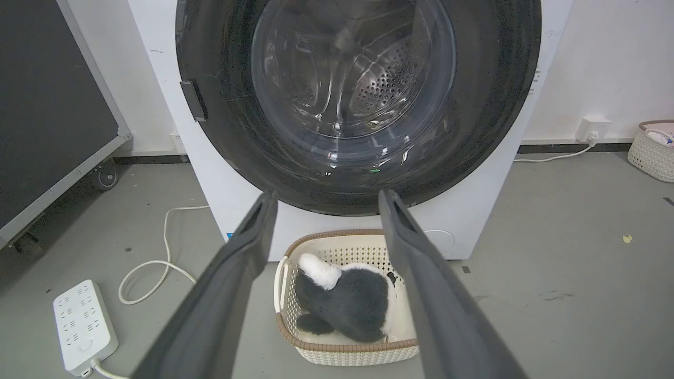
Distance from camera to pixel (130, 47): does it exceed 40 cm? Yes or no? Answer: Yes
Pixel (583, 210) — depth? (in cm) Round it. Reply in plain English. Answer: Roughly 79 cm.
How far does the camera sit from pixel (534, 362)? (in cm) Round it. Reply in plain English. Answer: Roughly 48 cm.
